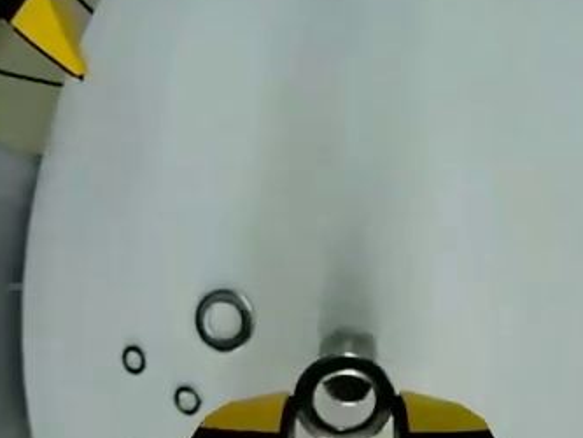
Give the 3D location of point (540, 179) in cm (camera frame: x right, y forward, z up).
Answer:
(15.2, 19.1, 2.6)

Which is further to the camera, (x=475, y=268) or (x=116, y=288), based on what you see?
(x=116, y=288)

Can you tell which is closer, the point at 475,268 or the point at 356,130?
the point at 475,268

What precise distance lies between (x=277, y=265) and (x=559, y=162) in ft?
0.621

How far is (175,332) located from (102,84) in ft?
0.646

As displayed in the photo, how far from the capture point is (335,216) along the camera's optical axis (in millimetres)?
206

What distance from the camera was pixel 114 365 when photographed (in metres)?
0.208

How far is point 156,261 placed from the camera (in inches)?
8.54

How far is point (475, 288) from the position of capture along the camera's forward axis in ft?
0.609

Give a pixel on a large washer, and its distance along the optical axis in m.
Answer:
[344,396], 0.129 m

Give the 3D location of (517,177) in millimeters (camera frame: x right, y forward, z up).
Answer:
(135, 194, 26)

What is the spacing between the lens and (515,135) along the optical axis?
0.199 metres

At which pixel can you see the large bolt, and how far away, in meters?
(347,340), 0.190 meters

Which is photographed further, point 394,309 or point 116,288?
point 116,288

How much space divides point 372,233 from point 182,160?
12.5 centimetres

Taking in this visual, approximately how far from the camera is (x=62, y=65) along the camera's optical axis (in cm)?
12.9

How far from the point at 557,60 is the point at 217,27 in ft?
0.833

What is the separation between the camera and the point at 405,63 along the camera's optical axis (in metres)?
0.220

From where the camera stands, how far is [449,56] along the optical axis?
8.54 inches
